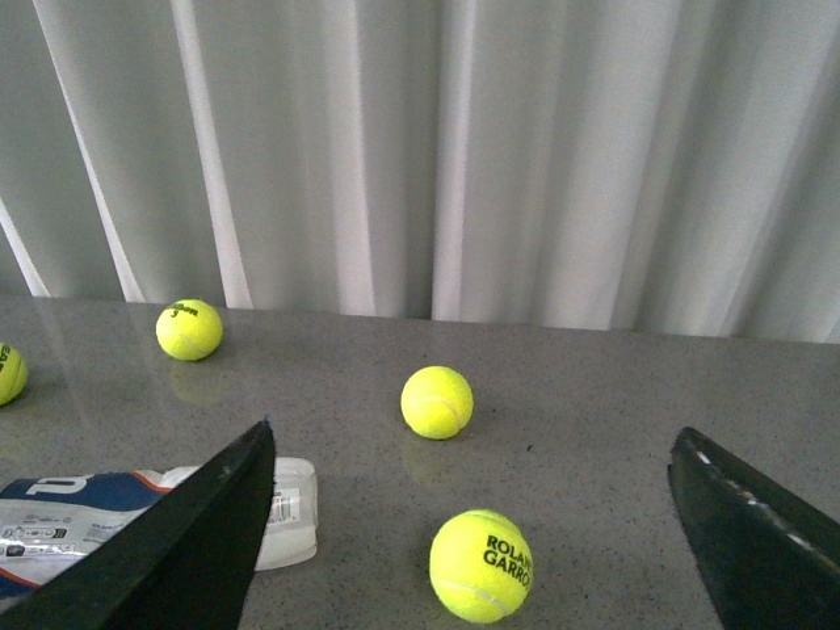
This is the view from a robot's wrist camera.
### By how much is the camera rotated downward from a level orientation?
Around 29 deg.

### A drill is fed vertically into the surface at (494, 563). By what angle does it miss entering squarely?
Around 39 deg.

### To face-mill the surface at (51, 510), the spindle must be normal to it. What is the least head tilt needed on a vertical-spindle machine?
Around 5 deg.

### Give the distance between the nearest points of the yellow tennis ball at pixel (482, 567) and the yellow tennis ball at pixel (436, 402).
Around 13 centimeters.

